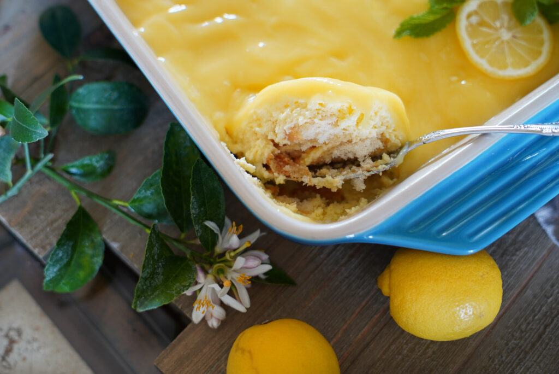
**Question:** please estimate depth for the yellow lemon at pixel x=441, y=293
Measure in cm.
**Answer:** 36.3 centimeters

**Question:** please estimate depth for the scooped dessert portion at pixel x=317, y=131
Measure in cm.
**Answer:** 37.1 centimeters

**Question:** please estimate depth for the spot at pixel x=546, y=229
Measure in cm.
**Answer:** 41.3 centimeters

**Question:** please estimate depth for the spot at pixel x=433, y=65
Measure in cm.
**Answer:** 40.7 centimeters

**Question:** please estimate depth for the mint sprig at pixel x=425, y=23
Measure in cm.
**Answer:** 39.9 centimeters

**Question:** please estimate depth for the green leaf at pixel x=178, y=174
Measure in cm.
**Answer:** 39.7 centimeters

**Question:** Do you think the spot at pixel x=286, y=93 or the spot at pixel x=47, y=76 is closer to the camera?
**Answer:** the spot at pixel x=286, y=93

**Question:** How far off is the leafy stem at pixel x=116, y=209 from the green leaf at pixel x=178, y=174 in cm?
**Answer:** 5.4 centimeters

